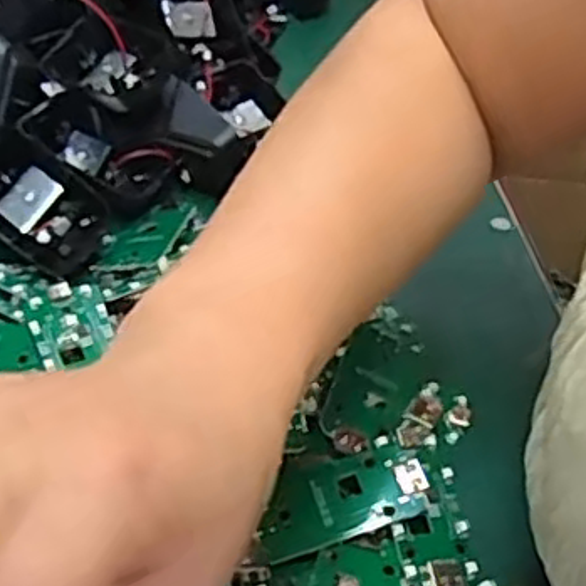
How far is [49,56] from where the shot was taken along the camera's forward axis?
0.490m

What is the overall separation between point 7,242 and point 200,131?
4.44 inches

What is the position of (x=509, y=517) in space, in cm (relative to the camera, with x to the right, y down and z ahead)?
(8.0, 8.3, 33.9)

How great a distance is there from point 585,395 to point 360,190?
10.0 centimetres

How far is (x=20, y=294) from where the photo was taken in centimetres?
40.9

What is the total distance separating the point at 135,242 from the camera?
44.0 cm

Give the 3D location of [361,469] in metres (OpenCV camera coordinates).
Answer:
(0.025, 0.064, 0.338)

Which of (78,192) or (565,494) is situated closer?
(565,494)

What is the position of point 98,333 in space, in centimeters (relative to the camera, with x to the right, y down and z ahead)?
(-8.0, 1.7, 38.8)

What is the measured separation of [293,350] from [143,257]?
0.203 m

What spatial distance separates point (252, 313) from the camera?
0.234 metres

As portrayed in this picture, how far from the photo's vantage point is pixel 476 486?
0.351 m

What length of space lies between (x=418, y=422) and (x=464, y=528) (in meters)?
0.045

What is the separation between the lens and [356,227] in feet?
0.899

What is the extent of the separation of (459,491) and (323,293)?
0.132 metres

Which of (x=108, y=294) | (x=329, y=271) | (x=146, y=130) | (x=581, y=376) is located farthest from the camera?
(x=146, y=130)

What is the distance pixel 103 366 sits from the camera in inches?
8.40

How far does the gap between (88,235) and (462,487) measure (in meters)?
0.210

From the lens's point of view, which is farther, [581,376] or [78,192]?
[78,192]

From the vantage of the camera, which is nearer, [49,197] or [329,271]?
[329,271]

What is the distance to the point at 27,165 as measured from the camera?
17.44 inches

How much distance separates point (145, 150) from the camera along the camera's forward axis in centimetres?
46.9

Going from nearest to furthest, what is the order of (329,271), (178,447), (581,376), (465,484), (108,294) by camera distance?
(178,447)
(581,376)
(329,271)
(465,484)
(108,294)
